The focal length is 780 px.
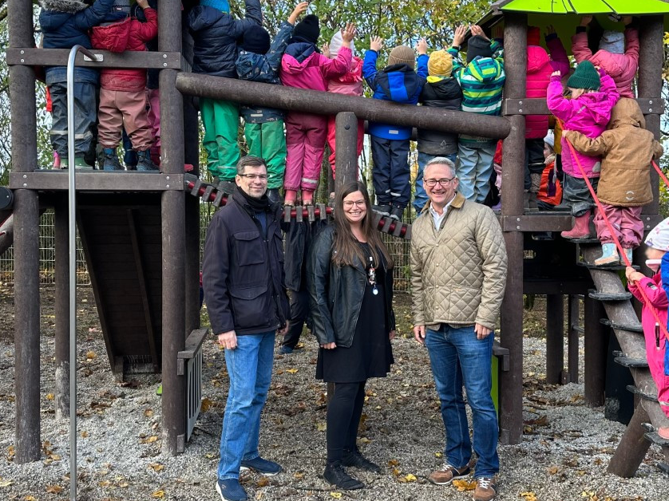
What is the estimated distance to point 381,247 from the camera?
5.01m

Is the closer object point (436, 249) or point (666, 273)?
point (666, 273)

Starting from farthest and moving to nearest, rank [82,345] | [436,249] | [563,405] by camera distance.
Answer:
[82,345], [563,405], [436,249]

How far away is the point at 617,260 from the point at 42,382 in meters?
5.88

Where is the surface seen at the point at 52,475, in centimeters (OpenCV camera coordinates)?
(-189, 151, 533)

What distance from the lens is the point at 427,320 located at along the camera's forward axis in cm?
493

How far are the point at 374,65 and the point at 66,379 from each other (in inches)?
147

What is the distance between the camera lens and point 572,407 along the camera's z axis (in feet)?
23.4

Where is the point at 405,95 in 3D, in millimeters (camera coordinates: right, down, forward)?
(552, -1196, 6009)

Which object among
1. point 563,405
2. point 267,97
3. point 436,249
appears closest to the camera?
point 436,249

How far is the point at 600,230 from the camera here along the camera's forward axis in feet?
18.6

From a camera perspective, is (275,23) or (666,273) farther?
(275,23)

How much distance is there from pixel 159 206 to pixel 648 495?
14.0 feet

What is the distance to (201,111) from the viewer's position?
6.02 m

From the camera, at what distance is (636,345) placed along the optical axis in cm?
507

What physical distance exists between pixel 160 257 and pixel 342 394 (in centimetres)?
278

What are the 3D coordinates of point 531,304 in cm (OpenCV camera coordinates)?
(264, 72, 1048)

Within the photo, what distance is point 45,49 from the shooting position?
5415 millimetres

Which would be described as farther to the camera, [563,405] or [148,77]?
[563,405]

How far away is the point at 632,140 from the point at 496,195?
1346 millimetres

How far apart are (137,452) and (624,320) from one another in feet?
11.8

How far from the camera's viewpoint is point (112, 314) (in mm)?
7598

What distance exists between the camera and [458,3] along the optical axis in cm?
1233
